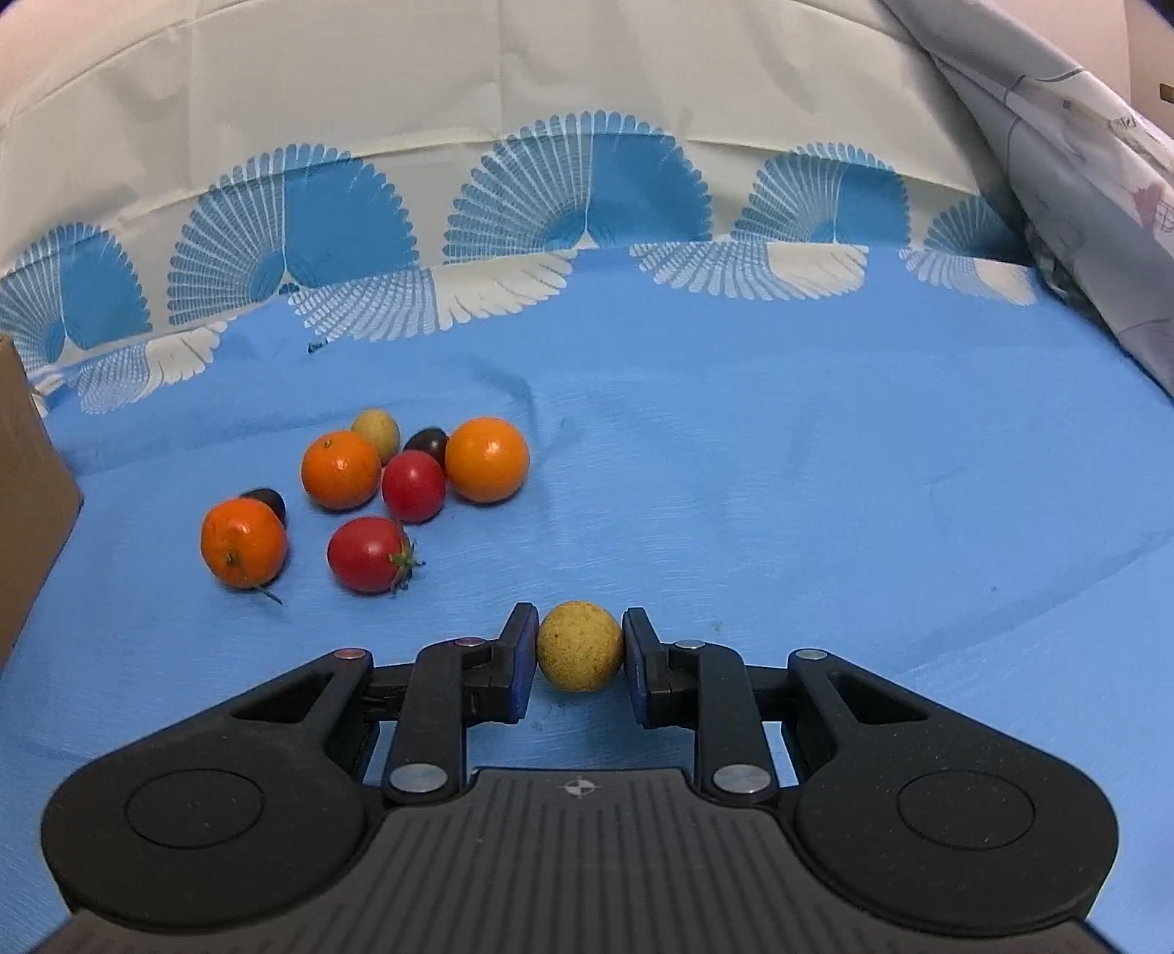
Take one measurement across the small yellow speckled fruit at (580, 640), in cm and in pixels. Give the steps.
Real size ≈ 2.3 cm
Endpoints: (580, 601), (580, 692)
Size in pixels = 692 − 601 = 91 px
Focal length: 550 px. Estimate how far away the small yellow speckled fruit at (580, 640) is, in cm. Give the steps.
Depth = focal length × real size ÷ size in pixels = 550 × 2.3 ÷ 91 = 13.9 cm
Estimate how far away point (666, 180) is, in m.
0.478
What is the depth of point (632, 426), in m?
0.277
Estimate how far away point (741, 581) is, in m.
0.195
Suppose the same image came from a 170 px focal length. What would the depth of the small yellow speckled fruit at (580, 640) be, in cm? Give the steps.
Depth = focal length × real size ÷ size in pixels = 170 × 2.3 ÷ 91 = 4.3 cm
